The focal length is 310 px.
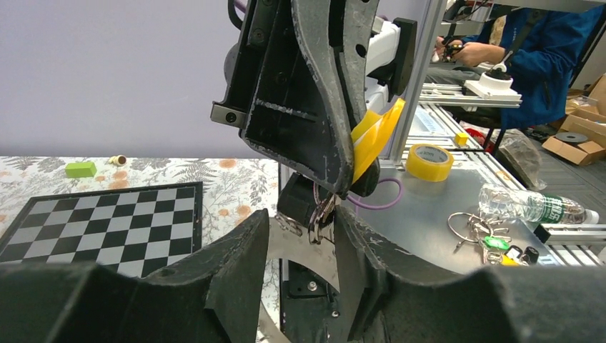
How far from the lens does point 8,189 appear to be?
62.5cm

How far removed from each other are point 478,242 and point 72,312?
665 mm

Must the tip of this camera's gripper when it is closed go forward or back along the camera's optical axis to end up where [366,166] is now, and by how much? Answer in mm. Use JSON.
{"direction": "back", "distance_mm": 34}

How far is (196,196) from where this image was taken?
61.4 centimetres

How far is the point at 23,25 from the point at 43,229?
1.320 feet

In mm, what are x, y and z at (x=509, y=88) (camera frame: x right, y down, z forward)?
(804, -340, 1193)

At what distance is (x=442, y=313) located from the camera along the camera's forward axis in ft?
0.128

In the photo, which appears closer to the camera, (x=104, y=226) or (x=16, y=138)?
(x=104, y=226)

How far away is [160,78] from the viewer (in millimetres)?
670

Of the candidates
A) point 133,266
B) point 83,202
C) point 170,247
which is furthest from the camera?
point 83,202

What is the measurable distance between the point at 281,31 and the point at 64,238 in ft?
1.812

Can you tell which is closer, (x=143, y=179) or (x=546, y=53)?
(x=143, y=179)

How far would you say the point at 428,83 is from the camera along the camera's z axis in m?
1.276

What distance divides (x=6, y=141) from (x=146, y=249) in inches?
21.23

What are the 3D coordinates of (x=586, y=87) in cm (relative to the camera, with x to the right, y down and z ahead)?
(315.8, -97.7, 340.8)

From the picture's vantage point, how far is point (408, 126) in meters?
0.751

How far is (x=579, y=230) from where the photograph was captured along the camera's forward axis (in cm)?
59.7

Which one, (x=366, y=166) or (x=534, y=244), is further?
(x=534, y=244)

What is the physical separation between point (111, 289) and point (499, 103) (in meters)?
1.404

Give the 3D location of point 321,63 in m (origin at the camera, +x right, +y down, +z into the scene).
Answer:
(0.007, -0.049, 0.134)

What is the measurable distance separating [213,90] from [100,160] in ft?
1.063

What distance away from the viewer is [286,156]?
5.86 inches

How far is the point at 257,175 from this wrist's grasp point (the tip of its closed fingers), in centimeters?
58.0

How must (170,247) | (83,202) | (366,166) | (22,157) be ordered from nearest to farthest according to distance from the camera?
1. (366,166)
2. (170,247)
3. (83,202)
4. (22,157)

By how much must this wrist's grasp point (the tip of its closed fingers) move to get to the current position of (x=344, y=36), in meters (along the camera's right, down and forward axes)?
(0.022, -0.087, 0.001)

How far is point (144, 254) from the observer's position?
0.491 m

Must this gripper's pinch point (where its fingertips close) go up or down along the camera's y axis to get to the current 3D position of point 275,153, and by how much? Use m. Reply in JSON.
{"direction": "up", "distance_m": 0.029}
